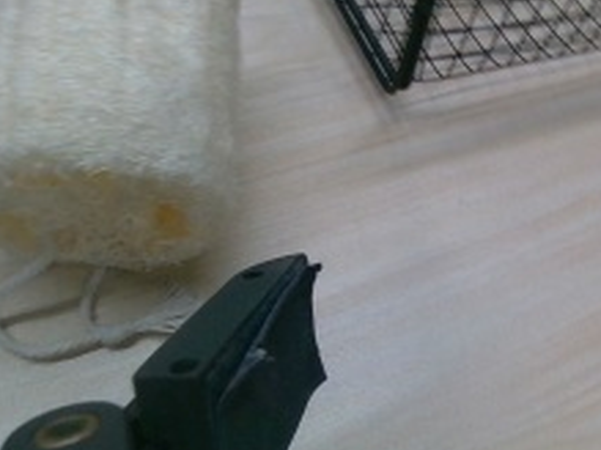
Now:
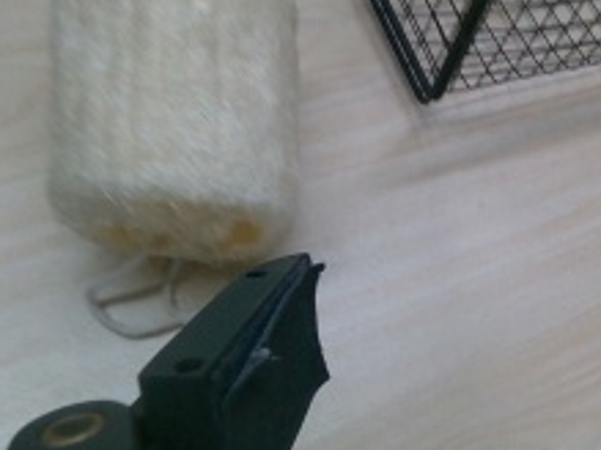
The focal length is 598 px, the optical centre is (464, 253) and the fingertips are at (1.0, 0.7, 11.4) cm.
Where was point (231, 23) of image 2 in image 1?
out of view
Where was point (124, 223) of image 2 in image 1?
[10, 208]
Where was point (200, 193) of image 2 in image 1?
[97, 159]
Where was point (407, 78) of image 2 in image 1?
[372, 69]
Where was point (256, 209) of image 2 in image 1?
[173, 183]
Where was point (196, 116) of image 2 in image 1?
[93, 70]
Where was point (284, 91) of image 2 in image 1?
[214, 57]
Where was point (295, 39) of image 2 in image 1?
[234, 15]
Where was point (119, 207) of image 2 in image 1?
out of view
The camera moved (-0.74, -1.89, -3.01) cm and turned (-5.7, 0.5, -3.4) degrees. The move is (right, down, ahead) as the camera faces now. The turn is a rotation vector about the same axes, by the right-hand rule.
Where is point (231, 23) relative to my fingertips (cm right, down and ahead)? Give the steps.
Match in image 1: out of view, so can't triangulate
Estimated depth ≈ 15.5 cm
Right of the camera = (x − centre x) × depth ÷ focal length = (231 − 464) × 15.5 ÷ 598 = -6.0 cm
Down from the camera = (y − centre y) × depth ÷ focal length = (23 − 253) × 15.5 ÷ 598 = -6.0 cm
Offset = (right, down, depth) − fingertips = (-6.0, -6.0, 15.5) − (1.0, 0.7, 11.4) = (-7.0, -6.7, 4.1) cm
Is that point where the fingertips would close? no
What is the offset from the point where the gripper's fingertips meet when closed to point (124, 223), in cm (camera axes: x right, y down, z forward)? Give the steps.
Match in image 1: (10, 208)
Lens distortion: small
Corrected for the turn = (10, 208) rotated by (5.7, -0.5, 3.4) degrees = (0, 119)
Parallax in x = 0 − 124 = -124 px
Pixels from centre = 0 − 464 = -464 px
Depth = (focal length × move right − pixels from centre × move ahead) ÷ parallax = (598 × (-0.74) − (-464) × (-3.01)) ÷ (-124) = (-442.52 − 1396.64) ÷ (-124) = -1839.16 ÷ (-124) = 14.8 cm
Right of the camera = (x − centre x) × depth ÷ focal length = (124 − 464) × 14.8 ÷ 598 = -8.4 cm
Down from the camera = (y − centre y) × depth ÷ focal length = (223 − 253) × 14.8 ÷ 598 = -0.7 cm
Offset = (right, down, depth) − fingertips = (-8.4, -0.7, 14.8) − (1.0, 0.7, 11.4) = (-9.4, -1.4, 3.4) cm
Is that point where the fingertips would close? no
